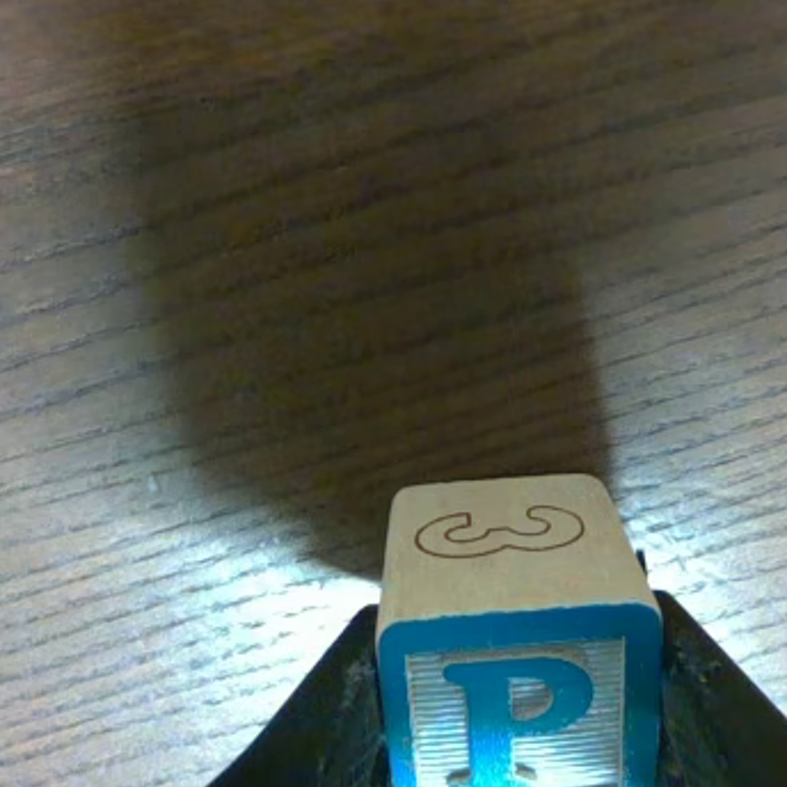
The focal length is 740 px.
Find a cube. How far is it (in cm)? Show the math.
Pixel: (520, 614)
Opposite edges: (378, 643), (659, 641)
Size in pixels = sqrt((659 - 378)^2 + (643 - 641)^2) = 281 px
Real size: about 2.9 cm
Depth = focal length * real size / size in pixels = 740 * 2.9 / 281 = 7.6 cm
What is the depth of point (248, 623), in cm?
10.8
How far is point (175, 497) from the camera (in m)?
0.100
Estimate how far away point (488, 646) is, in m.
0.076
